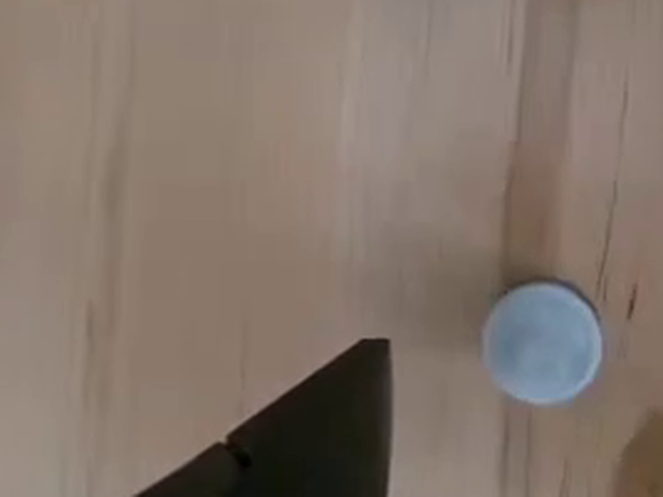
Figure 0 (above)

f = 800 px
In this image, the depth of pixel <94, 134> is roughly 17.0 centimeters.
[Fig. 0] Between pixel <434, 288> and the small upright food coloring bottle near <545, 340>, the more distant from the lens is pixel <434, 288>.
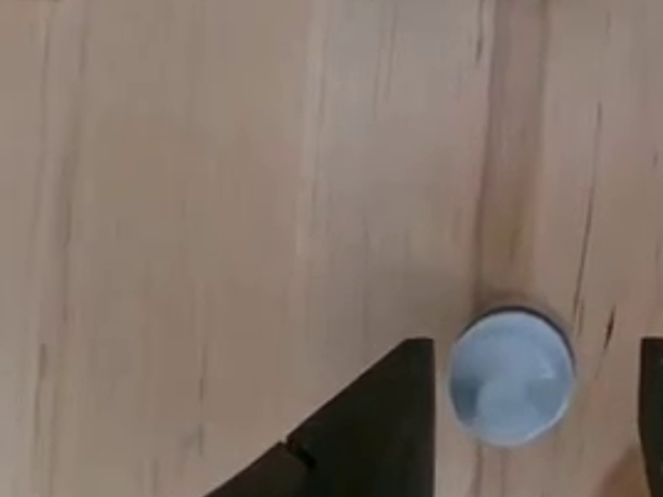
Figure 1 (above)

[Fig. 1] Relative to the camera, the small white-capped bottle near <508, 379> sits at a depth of 9.9 centimeters.
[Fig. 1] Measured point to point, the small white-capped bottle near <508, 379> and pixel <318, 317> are 5.5 centimeters apart.
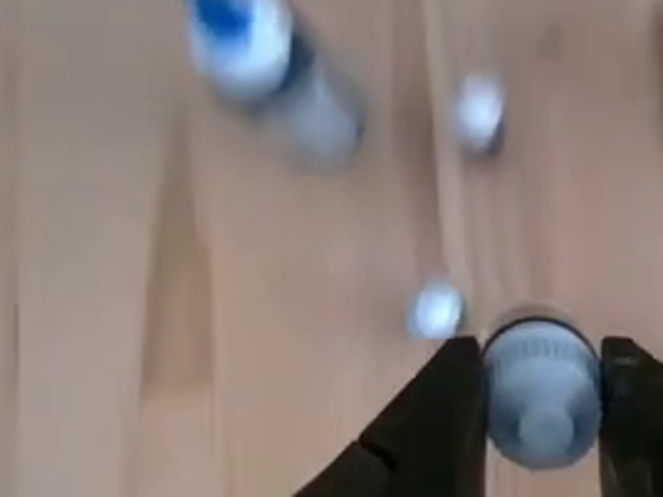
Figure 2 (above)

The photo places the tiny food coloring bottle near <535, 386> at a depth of 9.7 centimeters.
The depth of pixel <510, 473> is 28.5 centimeters.
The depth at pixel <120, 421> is 32.8 centimeters.
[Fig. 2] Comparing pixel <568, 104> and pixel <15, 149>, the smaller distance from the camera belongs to pixel <568, 104>.
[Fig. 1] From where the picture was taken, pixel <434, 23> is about 14.3 centimeters away.
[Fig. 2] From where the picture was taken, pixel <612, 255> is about 28.7 centimeters away.
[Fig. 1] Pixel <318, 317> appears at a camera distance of 14.8 centimeters.
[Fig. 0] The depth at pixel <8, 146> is 17.5 centimeters.
